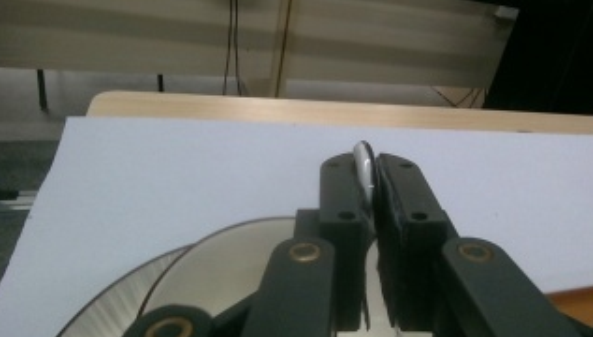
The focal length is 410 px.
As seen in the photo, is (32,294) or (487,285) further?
(32,294)

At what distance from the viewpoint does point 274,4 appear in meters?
1.318

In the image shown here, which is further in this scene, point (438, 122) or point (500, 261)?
point (438, 122)

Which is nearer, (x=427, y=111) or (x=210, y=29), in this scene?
(x=427, y=111)

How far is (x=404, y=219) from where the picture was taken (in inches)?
3.02

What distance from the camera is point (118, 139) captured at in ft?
1.117

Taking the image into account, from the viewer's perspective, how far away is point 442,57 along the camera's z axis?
1588 mm

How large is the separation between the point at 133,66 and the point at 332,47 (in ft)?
2.201

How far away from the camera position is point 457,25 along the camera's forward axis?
59.80 inches

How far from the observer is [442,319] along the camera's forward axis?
0.240 feet

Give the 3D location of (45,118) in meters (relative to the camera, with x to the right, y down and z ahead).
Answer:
(-0.866, -0.173, 1.468)

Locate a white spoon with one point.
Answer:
(361, 163)

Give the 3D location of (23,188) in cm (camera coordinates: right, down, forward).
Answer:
(-75.7, 5.4, 118.4)

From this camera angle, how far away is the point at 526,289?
59 mm

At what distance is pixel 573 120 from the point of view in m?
0.602

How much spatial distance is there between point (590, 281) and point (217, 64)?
49.84 inches

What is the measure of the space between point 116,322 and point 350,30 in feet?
4.634

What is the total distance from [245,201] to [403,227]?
9.16 inches
